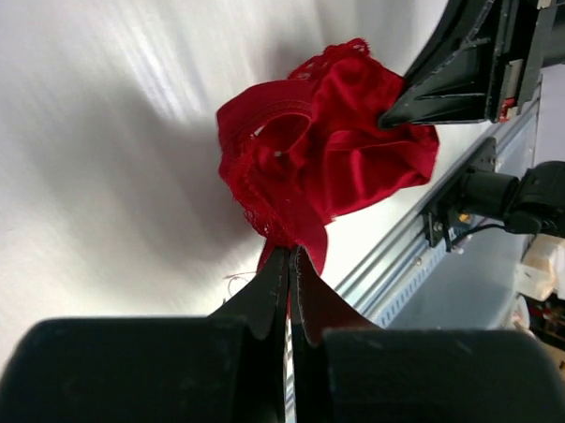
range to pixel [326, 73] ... 23.5 centimetres
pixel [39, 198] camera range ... 17.7 centimetres
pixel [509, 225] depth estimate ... 44.7 centimetres
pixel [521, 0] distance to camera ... 21.3 centimetres
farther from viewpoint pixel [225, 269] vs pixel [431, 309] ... pixel [431, 309]
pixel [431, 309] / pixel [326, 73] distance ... 45.6 centimetres
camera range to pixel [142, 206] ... 21.3 centimetres
